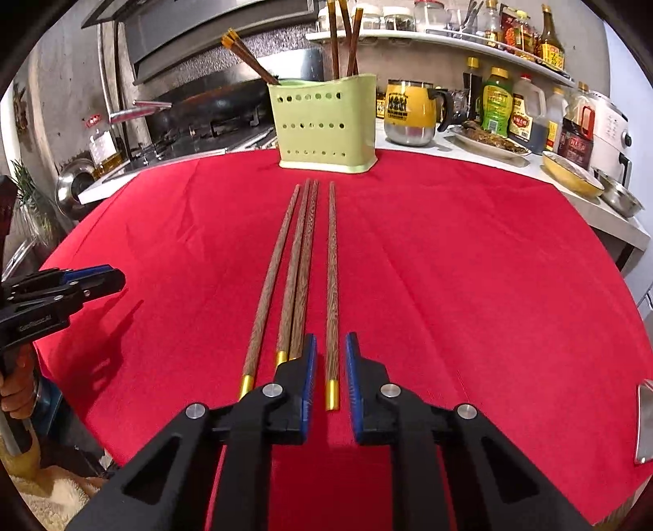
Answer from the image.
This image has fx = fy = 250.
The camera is 12.9 centimeters above the tabletop.
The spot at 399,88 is 11.1 centimeters above the tabletop.
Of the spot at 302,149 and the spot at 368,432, the spot at 302,149 is lower.
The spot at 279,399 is 5.2 centimeters above the tabletop.
